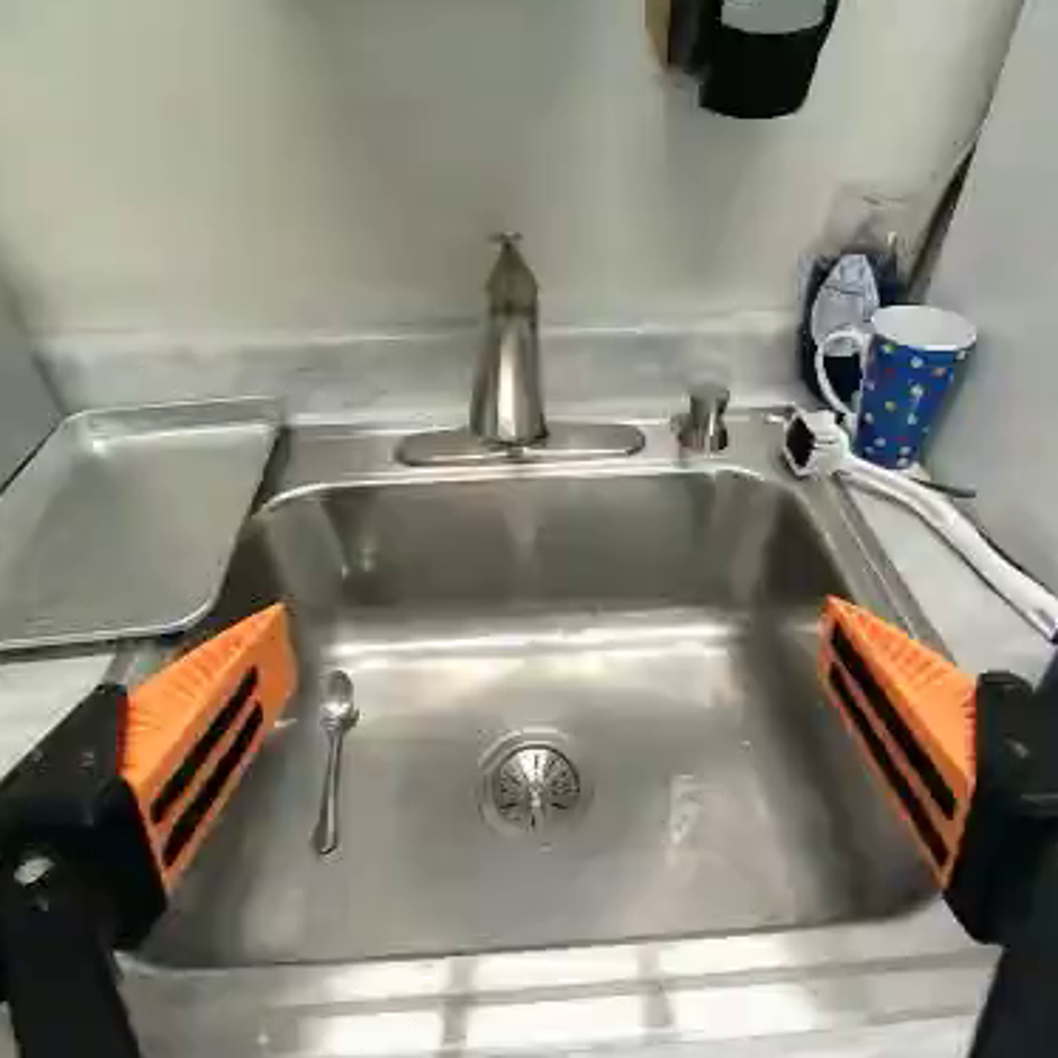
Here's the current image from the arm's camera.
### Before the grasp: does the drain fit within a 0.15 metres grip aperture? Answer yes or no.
yes

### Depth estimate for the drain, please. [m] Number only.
0.644

